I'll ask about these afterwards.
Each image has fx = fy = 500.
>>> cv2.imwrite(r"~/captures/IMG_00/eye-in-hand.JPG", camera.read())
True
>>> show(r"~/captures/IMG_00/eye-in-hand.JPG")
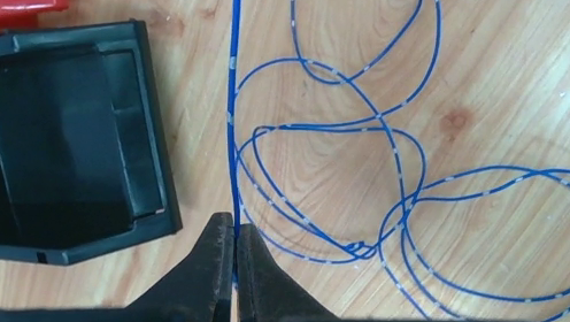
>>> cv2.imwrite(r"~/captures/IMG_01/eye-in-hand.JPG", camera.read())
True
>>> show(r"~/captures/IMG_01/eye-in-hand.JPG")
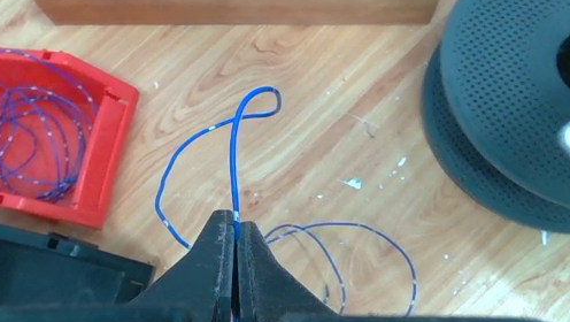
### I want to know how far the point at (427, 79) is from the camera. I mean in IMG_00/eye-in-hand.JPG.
Approximately 0.245 meters.

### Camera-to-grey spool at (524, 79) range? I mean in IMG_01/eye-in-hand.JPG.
It's about 0.350 meters away.

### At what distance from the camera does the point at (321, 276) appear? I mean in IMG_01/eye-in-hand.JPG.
The camera is 0.379 meters from the point at (321, 276).

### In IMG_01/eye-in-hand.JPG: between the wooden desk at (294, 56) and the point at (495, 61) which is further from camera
The wooden desk at (294, 56) is further.

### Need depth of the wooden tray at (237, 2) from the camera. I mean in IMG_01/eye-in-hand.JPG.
That's 0.417 meters.

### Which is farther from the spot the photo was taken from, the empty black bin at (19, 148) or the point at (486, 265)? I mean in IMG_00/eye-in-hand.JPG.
My answer is the empty black bin at (19, 148).

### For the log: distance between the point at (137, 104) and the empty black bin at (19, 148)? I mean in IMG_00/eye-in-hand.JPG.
I get 0.143 meters.

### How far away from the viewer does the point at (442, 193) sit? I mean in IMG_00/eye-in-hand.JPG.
Roughly 0.256 meters from the viewpoint.

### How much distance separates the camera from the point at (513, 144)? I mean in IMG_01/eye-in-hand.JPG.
It's 0.335 meters away.

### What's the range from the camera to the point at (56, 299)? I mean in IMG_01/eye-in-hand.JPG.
I'd estimate 0.378 meters.

